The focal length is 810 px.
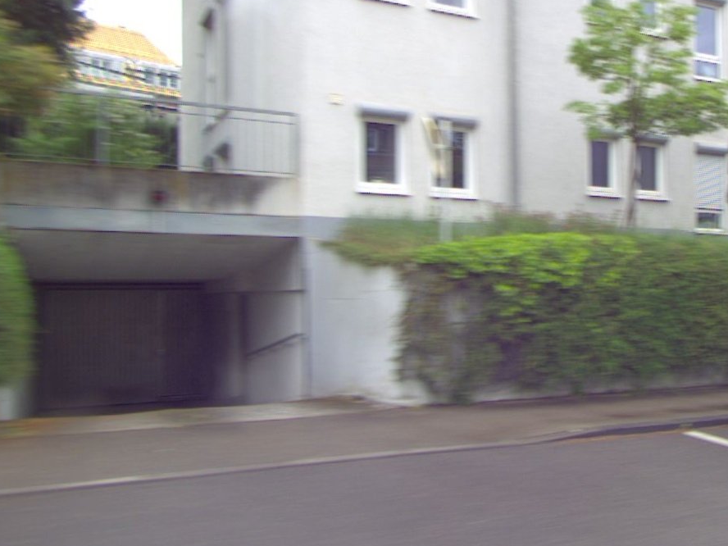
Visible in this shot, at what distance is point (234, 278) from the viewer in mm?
14555

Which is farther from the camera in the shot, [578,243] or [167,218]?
[167,218]

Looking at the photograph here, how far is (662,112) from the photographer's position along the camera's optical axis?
11.2 meters

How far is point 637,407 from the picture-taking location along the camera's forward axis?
939 centimetres

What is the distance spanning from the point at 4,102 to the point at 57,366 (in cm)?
965

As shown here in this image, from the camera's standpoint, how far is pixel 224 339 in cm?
1710

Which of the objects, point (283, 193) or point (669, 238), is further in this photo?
point (283, 193)

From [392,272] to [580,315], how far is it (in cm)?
226

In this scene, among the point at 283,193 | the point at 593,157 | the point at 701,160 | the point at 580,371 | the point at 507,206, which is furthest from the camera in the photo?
the point at 701,160

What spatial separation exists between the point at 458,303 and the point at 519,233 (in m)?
1.21

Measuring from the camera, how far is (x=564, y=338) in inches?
363

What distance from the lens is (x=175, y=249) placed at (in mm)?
12771

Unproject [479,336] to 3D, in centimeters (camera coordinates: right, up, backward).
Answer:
(130, -69, -899)

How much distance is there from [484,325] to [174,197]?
4.79m

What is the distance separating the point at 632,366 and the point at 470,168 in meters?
4.54

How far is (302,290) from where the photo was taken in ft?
38.8

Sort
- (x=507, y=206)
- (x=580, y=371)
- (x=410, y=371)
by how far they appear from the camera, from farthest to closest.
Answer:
(x=507, y=206) → (x=580, y=371) → (x=410, y=371)

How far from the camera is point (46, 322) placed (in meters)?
18.0

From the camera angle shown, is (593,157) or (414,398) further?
(593,157)

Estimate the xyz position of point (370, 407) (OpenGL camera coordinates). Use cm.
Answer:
(9, -138, -871)

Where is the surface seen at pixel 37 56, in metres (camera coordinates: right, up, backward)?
(-3.34, 2.16, -9.05)

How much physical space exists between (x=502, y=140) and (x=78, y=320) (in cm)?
1026

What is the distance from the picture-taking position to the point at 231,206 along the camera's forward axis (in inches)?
457
